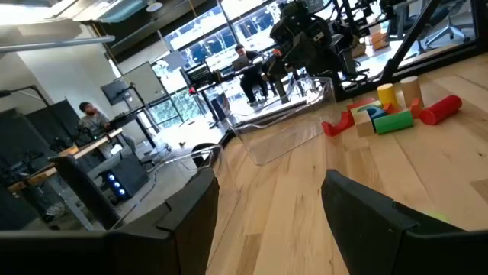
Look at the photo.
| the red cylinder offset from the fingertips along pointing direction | 291mm |
